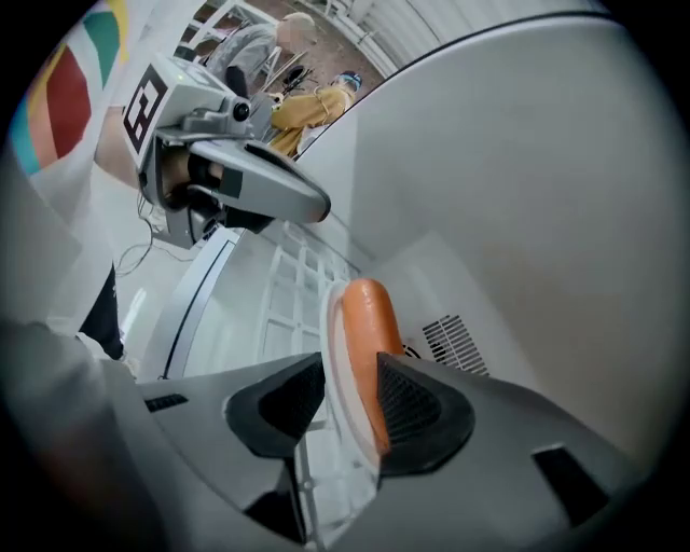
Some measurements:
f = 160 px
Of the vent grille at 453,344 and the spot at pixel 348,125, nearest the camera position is the spot at pixel 348,125.
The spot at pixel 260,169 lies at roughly ten centimetres from the camera.
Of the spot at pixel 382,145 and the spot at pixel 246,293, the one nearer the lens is the spot at pixel 382,145.
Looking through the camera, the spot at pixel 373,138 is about fourteen centimetres away.
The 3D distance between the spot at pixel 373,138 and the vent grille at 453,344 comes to twenty-five centimetres.
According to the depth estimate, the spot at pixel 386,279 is twenty-six centimetres from the camera.
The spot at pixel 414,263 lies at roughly twenty-four centimetres from the camera.
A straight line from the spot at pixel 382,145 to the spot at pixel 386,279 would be nineteen centimetres long.
